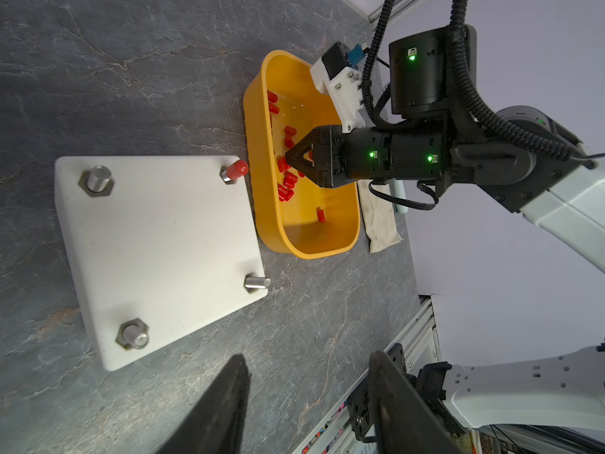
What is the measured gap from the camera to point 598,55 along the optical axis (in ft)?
1.478

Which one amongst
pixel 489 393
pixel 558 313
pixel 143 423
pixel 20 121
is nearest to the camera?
pixel 20 121

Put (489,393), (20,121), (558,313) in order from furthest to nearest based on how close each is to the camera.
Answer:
1. (558,313)
2. (489,393)
3. (20,121)

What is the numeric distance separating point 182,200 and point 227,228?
0.035 m

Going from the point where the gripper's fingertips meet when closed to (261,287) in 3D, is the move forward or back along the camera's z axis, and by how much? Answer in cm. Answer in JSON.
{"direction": "forward", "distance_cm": 9.6}

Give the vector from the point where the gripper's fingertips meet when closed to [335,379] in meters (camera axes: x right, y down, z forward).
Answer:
(0.053, 0.180, 0.317)

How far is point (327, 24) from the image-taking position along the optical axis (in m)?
0.505

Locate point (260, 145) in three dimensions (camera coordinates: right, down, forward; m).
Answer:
(-0.049, -0.089, 0.299)

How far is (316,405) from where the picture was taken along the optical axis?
37.8 centimetres

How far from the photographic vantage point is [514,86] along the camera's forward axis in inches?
20.80

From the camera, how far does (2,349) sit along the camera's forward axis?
0.179m

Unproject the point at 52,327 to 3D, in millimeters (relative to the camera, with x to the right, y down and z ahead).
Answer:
(-191, 72, 197)

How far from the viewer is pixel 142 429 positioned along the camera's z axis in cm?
22.9

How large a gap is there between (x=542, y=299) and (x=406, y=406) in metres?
0.704

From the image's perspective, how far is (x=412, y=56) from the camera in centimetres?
19.2

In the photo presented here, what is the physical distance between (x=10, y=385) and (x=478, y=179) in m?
0.366

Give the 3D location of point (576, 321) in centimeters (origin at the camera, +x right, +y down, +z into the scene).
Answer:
(56.7, 18.3, 52.7)

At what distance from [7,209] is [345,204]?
0.357m

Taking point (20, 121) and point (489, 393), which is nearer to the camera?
point (20, 121)

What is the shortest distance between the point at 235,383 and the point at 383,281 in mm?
515

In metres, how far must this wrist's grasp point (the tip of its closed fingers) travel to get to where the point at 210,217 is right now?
0.120

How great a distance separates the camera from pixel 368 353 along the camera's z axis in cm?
48.3

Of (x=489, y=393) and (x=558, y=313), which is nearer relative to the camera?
(x=489, y=393)

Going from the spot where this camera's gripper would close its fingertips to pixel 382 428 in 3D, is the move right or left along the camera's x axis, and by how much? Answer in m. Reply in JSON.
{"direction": "right", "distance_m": 0.024}

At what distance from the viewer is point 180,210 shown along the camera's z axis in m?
0.166

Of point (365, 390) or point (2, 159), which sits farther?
point (365, 390)

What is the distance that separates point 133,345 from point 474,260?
0.709m
